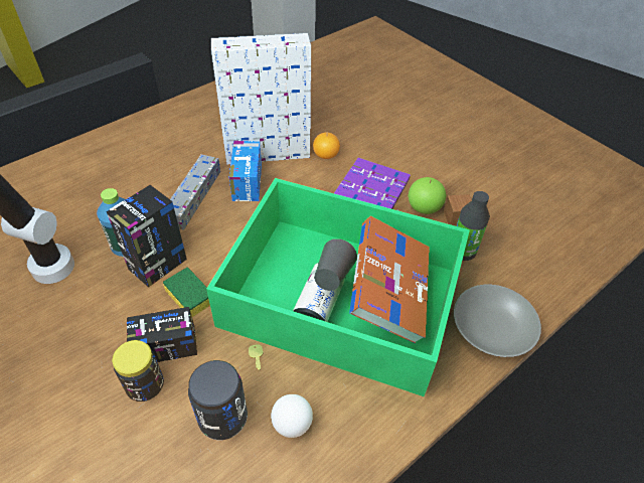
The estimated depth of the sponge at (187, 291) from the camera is 1059 mm.
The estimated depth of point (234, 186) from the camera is 1228 mm.
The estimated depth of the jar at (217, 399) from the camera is 815 mm.
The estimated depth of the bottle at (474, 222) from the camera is 1080 mm.
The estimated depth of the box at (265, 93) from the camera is 1211 mm.
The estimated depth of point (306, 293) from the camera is 1021 mm.
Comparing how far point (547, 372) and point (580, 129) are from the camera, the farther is point (580, 129).
